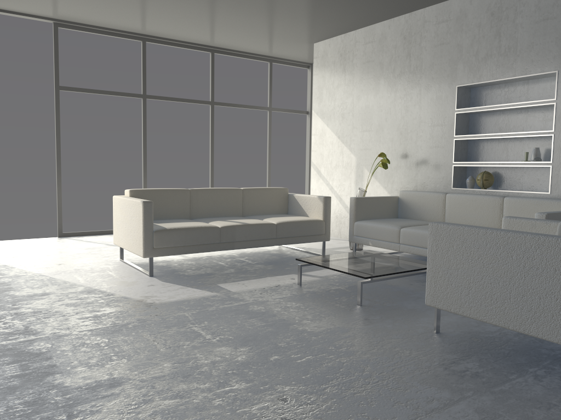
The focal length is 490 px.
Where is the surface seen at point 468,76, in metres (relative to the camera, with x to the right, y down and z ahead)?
(1.75, -1.24, 4.53)

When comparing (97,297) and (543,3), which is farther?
(543,3)

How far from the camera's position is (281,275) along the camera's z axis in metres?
3.90

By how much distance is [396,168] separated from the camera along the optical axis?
529cm

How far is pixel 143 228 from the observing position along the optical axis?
12.2ft

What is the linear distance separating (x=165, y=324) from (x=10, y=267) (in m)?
2.15

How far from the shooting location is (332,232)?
6192 millimetres

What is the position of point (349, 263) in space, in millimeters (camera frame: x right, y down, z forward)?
(487, 382, 3441)

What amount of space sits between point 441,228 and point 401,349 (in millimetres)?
627

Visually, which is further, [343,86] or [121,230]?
[343,86]

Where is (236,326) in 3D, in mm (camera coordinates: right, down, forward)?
(-238, 631, 2620)

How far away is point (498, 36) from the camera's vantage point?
4.27 metres

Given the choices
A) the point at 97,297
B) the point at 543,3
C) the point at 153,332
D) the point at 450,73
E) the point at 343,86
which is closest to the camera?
the point at 153,332

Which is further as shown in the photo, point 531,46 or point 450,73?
point 450,73

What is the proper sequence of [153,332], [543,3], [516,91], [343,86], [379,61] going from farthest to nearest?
[343,86] > [379,61] > [516,91] > [543,3] > [153,332]

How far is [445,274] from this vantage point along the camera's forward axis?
2421 mm

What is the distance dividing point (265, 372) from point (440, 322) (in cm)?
120

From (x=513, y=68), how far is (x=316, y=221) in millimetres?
2174

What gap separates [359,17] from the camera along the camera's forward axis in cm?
524

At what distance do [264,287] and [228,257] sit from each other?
123 centimetres

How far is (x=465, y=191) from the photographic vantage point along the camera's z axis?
15.1 ft

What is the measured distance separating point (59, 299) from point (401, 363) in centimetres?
215

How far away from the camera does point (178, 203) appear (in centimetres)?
448
